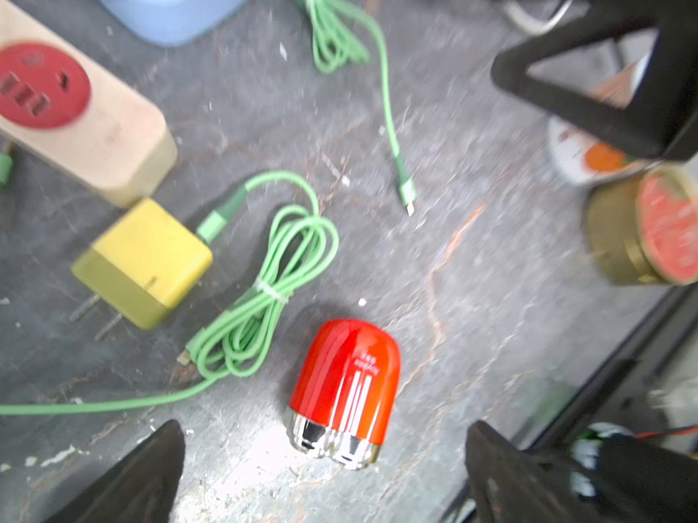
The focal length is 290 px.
the electric shaver seen at 344,389 along-axis distance ahead of gripper: 46 mm.
the electric shaver seen at 344,389 lateral displacement from the gripper axis: Right by 9 mm.
